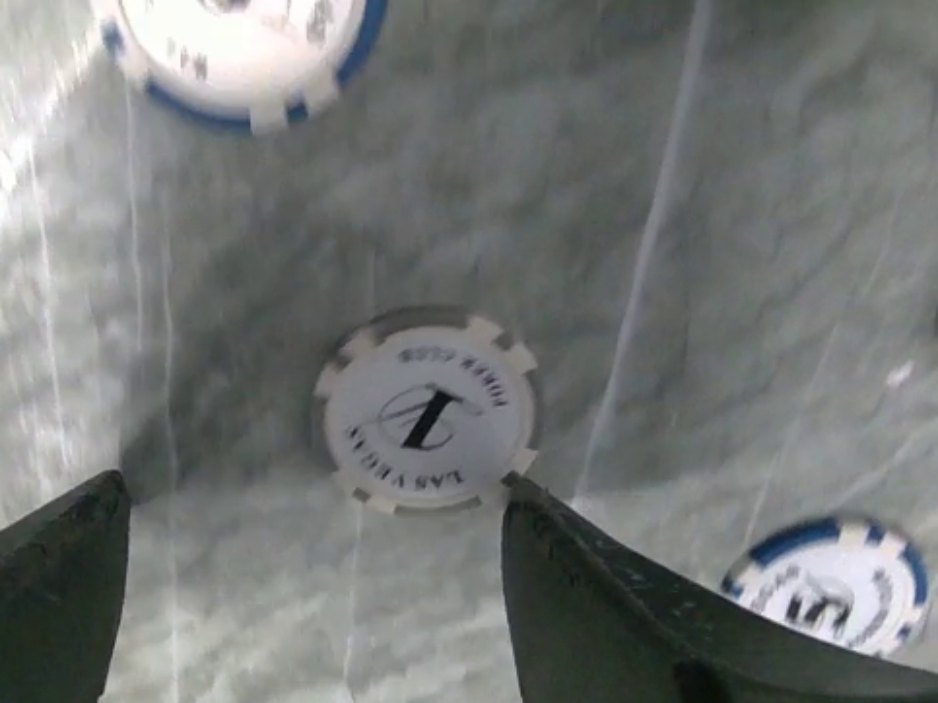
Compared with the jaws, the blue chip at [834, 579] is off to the right.
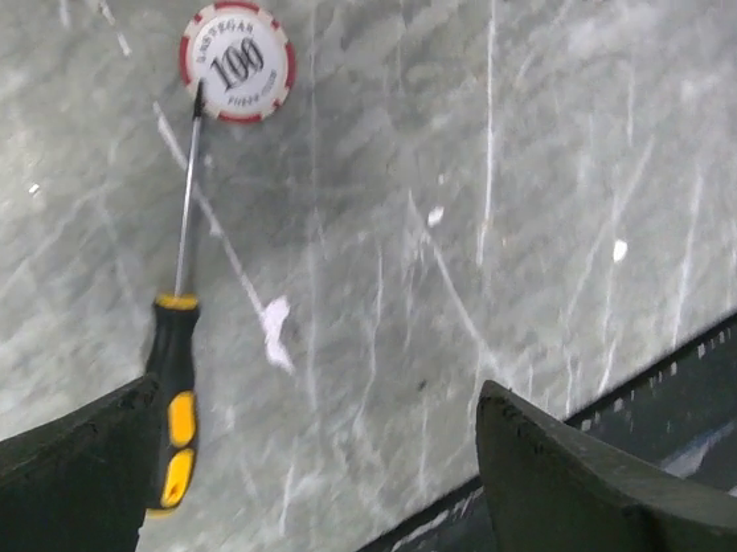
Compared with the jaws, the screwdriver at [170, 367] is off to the left.
